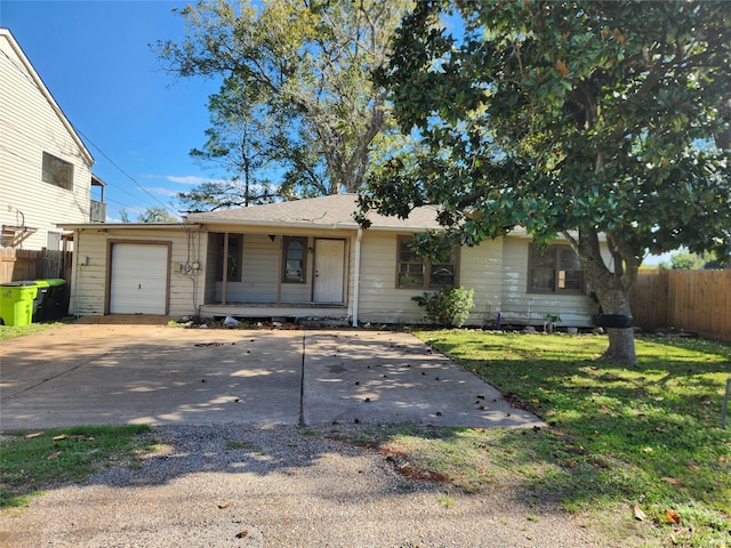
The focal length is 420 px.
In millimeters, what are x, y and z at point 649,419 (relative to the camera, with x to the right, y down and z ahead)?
(2998, 1538, 4438)

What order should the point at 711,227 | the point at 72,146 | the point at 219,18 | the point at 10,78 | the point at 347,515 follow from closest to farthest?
the point at 347,515
the point at 711,227
the point at 10,78
the point at 72,146
the point at 219,18

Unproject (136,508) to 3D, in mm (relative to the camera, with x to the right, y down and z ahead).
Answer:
(-1377, 1411, 2525)

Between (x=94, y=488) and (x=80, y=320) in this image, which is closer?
(x=94, y=488)

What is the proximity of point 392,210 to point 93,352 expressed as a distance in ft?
18.8

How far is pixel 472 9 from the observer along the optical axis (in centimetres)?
546

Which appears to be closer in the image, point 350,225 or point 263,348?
point 263,348

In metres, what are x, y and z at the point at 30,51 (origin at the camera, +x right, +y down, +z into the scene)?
(-11.08, -7.34, 13.88)

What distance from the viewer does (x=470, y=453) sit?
11.4ft

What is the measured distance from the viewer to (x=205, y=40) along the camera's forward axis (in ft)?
64.8

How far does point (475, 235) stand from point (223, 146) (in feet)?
68.6

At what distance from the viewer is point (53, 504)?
254 cm

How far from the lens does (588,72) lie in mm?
4574

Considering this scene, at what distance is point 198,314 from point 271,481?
9385 millimetres

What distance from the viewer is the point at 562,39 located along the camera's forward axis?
4.71 meters

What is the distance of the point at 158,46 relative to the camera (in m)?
19.3

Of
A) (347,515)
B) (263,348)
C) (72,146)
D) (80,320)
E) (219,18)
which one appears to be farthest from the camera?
(219,18)

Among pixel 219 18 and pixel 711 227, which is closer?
pixel 711 227

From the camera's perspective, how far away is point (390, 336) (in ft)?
32.8

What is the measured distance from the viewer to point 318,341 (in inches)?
349

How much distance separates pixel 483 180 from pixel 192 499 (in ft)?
20.3

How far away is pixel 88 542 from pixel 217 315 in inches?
379

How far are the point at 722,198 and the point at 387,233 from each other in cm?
736
